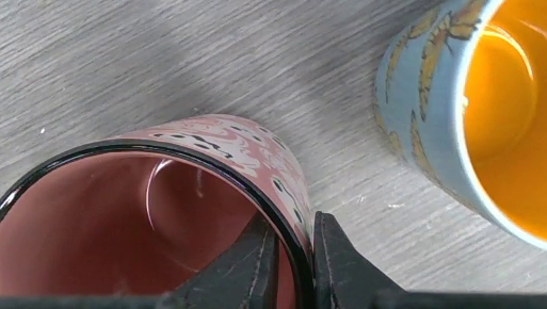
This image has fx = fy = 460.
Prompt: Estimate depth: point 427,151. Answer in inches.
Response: roughly 5.7 in

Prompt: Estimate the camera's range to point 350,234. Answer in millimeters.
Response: roughly 241 mm

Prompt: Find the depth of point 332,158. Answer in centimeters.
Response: roughly 23.6 cm

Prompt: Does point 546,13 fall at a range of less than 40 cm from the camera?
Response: yes

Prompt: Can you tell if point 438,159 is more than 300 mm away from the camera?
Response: no

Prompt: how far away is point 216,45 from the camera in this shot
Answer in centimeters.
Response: roughly 23.0 cm

